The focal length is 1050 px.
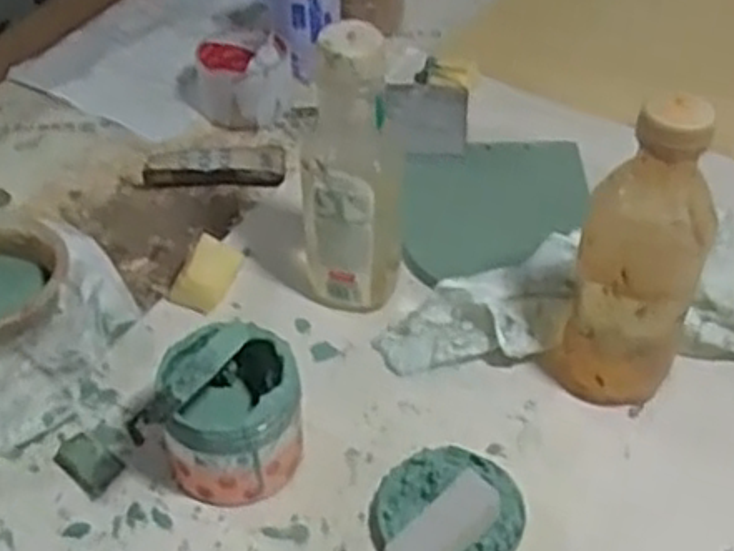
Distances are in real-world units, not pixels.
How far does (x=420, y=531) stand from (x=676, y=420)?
0.202 metres

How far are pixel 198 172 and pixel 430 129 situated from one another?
19.1 cm

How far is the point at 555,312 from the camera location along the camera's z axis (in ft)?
2.285

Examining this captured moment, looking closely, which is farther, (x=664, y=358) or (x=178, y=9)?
(x=178, y=9)

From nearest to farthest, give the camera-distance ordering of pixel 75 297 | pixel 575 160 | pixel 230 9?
pixel 75 297 < pixel 575 160 < pixel 230 9

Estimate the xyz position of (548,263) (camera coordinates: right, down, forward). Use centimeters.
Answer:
(12.6, -0.8, 73.1)

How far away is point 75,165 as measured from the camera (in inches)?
35.01

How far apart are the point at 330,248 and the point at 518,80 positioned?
1.042ft

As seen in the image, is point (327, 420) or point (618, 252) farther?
point (327, 420)

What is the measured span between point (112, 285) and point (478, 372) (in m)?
0.272

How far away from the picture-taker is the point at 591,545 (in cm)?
60.5

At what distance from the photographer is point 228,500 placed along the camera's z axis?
2.035 feet

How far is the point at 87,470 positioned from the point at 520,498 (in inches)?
10.03

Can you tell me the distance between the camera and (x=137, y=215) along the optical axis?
0.845m

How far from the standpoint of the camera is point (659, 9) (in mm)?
1000

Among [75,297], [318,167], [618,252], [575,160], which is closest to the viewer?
[618,252]

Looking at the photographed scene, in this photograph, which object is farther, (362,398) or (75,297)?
(75,297)

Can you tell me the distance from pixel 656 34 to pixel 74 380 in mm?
616

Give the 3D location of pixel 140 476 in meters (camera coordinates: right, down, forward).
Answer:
(-0.137, 0.122, 0.639)

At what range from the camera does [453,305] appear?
702 millimetres

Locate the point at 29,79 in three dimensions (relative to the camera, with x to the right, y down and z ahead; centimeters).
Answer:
(-30.7, -17.9, 96.0)

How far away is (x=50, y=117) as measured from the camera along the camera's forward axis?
3.058ft

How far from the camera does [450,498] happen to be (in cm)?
57.4
